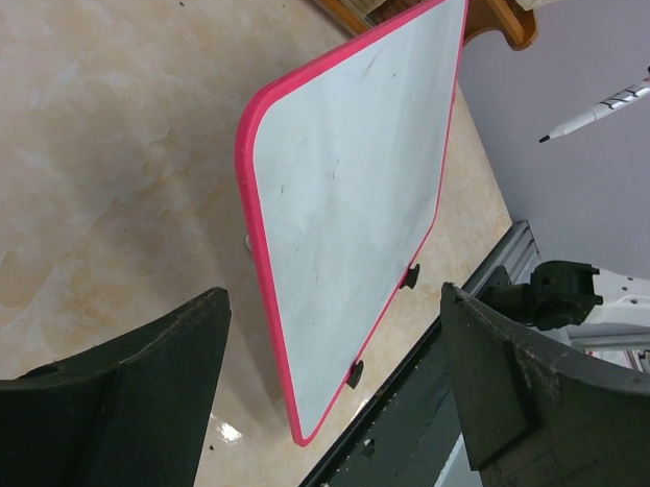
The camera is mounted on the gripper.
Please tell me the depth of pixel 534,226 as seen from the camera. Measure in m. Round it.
0.86 m
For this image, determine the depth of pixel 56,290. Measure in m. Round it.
0.25 m
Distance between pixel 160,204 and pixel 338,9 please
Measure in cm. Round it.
35 cm
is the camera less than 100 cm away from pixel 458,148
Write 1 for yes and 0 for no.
1
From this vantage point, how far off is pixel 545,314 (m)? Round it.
0.55 m
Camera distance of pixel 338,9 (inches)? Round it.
20 in
